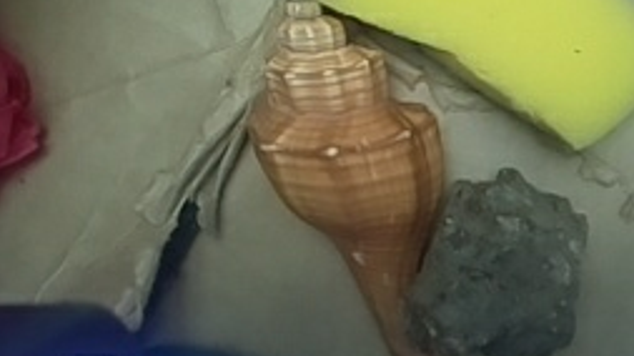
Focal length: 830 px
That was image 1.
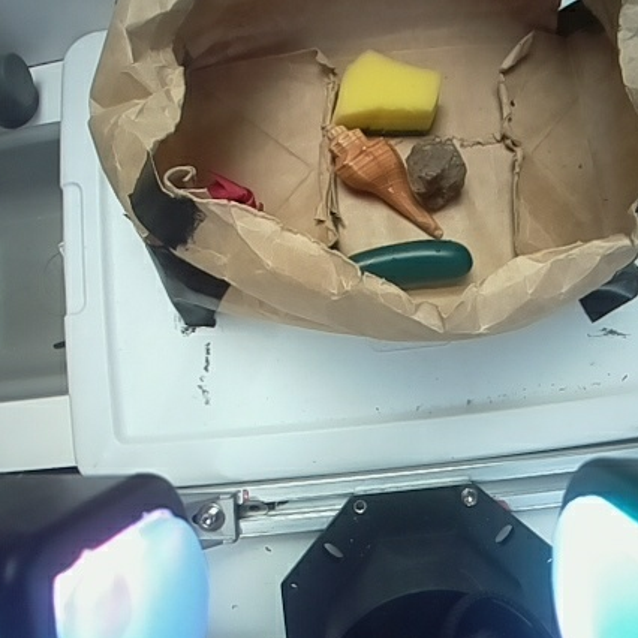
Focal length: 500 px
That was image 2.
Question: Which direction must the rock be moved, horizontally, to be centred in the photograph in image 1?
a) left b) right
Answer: a

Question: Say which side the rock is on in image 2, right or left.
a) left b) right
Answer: b

